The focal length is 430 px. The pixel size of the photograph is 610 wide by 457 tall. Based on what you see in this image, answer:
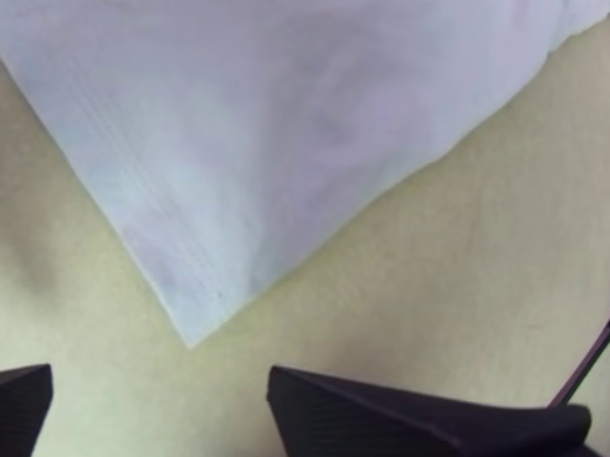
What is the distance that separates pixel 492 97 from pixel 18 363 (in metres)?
0.222

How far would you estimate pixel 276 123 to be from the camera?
13.6cm

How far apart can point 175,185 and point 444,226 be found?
0.369 feet

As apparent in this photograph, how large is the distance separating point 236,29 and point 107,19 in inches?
1.58

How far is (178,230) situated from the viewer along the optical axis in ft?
0.418

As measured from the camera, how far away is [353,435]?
0.241 feet

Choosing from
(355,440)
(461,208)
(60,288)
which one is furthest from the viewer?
(461,208)

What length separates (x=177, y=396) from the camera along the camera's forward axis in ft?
0.447

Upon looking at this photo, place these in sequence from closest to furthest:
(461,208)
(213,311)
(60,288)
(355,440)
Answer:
(355,440)
(60,288)
(213,311)
(461,208)

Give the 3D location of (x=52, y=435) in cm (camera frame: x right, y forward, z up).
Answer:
(-8.4, 11.8, -7.4)

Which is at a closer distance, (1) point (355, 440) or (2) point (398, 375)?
(1) point (355, 440)

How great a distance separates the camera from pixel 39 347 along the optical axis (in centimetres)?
11.2

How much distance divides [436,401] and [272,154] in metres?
0.093

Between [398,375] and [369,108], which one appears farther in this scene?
[398,375]

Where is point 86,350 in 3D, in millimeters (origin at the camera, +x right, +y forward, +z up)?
(-68, 120, -39)

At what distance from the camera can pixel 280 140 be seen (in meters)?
0.138

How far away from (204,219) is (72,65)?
6.2 centimetres

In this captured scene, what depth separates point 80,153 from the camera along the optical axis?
11.0cm

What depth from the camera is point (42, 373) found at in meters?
0.082

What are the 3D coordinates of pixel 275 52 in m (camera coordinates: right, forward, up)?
(-0.007, 0.133, 0.057)

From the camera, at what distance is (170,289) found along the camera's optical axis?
0.424ft

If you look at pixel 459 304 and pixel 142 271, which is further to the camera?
pixel 459 304

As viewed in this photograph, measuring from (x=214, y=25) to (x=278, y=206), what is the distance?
6.2 centimetres
